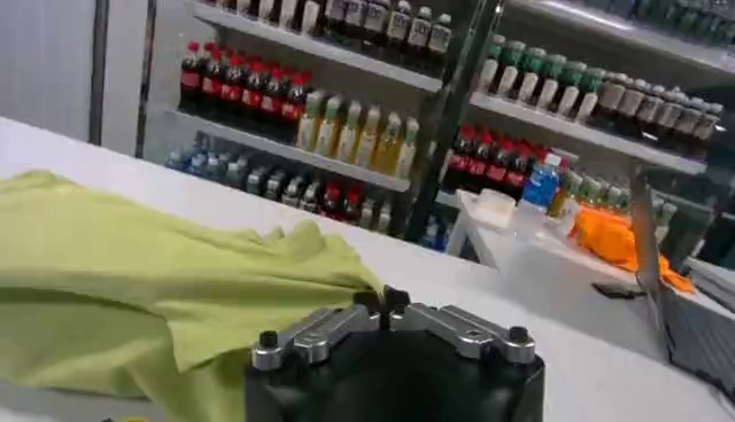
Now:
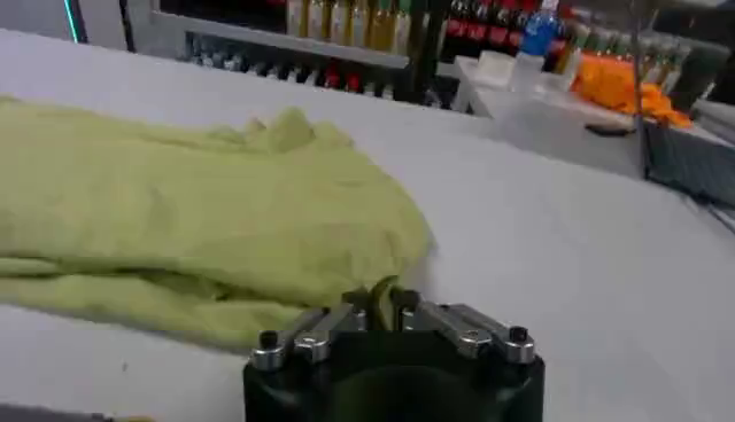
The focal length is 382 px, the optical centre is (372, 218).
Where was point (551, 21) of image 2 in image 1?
[554, 175]
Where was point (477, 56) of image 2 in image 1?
[477, 192]
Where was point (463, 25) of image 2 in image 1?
[464, 161]
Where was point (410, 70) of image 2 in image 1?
[410, 194]
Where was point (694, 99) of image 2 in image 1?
[685, 256]
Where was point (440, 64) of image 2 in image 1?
[440, 193]
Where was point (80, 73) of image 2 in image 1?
[68, 177]
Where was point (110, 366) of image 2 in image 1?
out of view
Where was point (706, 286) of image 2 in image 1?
out of view
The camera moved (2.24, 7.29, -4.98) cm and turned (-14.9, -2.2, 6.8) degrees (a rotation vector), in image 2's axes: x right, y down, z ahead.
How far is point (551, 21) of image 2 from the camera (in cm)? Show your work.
In image 1: (554, 175)
Lens distortion: small
Corrected for the turn = (554, 175) rotated by (14.9, 2.2, -6.8) degrees = (574, 42)
Shift in x = 574 - 551 = 23 px
Pixels from centre = 574 - 372 = 202 px
Depth = (focal length · move right - pixels from centre · move ahead) / shift = (382 · 2.24 - 202 · (-4.98)) / 23 = (855.68 - (-1005.96)) / 23 = 1861.64 / 23 = 80.9 cm
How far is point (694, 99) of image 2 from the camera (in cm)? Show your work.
In image 1: (685, 256)
Lens distortion: small
Corrected for the turn = (685, 256) rotated by (14.9, 2.2, -6.8) degrees = (714, 115)
Shift in x = 714 - 694 = 20 px
Pixels from centre = 714 - 372 = 342 px
Depth = (focal length · move right - pixels from centre · move ahead) / shift = (382 · 2.24 - 342 · (-4.98)) / 20 = (855.68 - (-1703.16)) / 20 = 2558.84 / 20 = 127.9 cm
